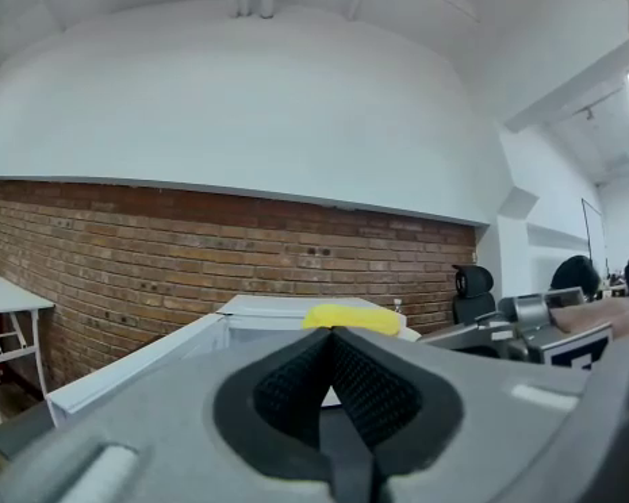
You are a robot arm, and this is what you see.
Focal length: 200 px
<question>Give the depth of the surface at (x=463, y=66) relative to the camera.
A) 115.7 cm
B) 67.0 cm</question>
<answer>A</answer>
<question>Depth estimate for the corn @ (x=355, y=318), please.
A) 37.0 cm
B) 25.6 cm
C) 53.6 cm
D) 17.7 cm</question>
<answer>B</answer>
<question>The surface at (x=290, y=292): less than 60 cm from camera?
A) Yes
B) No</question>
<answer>B</answer>
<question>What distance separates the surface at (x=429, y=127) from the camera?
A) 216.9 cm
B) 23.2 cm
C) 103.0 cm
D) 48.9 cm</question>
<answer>C</answer>
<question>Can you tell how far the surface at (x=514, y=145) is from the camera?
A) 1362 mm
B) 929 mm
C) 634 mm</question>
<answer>B</answer>
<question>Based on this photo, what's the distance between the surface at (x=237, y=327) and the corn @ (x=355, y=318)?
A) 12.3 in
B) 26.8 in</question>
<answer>A</answer>
